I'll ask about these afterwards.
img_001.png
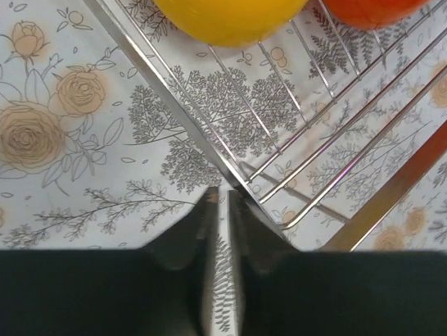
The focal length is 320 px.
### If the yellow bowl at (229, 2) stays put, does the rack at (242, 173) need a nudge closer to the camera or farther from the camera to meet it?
closer

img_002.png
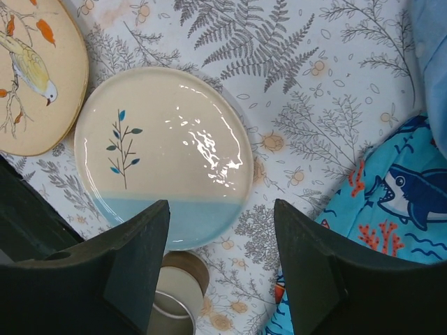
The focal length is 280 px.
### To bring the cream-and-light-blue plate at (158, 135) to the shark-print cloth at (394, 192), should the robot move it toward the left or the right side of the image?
right

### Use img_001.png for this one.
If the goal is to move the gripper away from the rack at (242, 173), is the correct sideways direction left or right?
left

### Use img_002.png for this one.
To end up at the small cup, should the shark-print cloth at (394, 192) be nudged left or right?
left

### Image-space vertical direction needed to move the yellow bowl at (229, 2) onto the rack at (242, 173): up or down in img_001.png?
down

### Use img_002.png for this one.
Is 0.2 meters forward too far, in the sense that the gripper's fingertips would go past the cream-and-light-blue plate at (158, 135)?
yes

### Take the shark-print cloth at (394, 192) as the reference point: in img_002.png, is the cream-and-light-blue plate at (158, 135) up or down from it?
up

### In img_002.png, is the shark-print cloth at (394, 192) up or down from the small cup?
up

